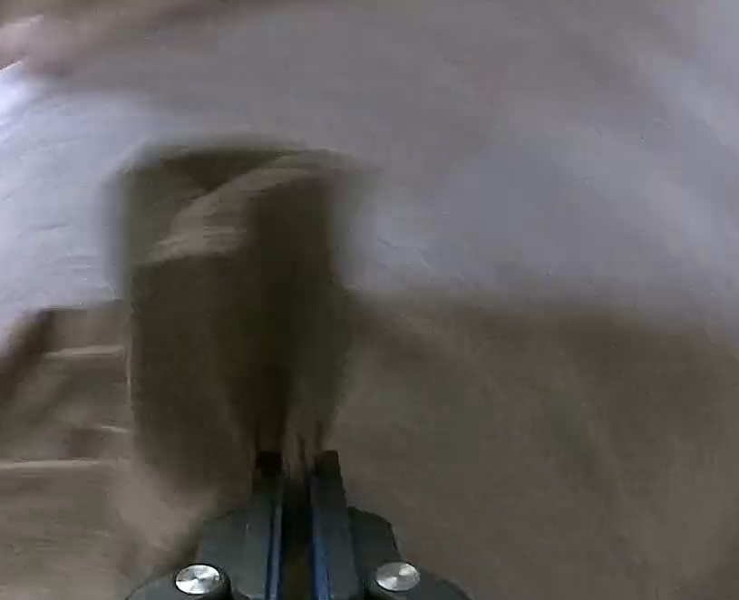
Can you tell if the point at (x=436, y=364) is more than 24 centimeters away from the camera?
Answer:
no
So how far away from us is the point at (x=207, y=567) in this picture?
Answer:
2.9 inches
